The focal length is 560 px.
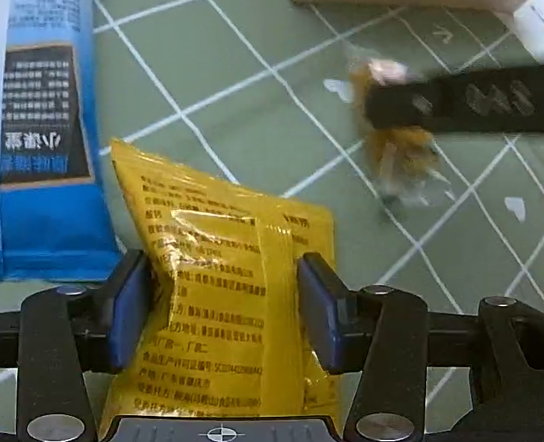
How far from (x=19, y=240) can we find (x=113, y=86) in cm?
7.2

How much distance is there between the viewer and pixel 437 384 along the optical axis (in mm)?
204

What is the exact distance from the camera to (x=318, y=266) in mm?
136

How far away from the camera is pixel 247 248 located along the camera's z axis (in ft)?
0.47

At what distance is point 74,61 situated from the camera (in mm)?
172

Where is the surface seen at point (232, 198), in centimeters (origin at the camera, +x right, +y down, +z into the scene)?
(-1.1, -0.6, 15.0)

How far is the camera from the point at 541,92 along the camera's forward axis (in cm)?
11.4

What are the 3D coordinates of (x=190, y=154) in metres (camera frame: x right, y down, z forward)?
(-0.029, -0.024, 0.198)

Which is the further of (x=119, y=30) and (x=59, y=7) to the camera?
(x=119, y=30)

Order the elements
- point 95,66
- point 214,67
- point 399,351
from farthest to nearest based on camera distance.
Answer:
1. point 214,67
2. point 95,66
3. point 399,351

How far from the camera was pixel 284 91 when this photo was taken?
230mm

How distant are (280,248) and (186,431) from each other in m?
0.09

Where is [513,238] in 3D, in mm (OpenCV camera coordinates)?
(117, 12, 254)

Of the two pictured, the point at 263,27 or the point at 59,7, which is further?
the point at 263,27

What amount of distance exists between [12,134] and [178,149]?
0.201ft

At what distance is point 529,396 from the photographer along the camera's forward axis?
0.07 meters

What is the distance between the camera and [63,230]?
0.521ft

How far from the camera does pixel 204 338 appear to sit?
0.426ft

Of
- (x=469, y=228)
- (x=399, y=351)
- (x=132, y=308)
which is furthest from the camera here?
(x=469, y=228)

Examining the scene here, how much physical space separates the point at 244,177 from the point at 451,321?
0.12 metres

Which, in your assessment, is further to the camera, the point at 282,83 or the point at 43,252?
the point at 282,83

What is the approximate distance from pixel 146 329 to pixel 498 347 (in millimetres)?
78
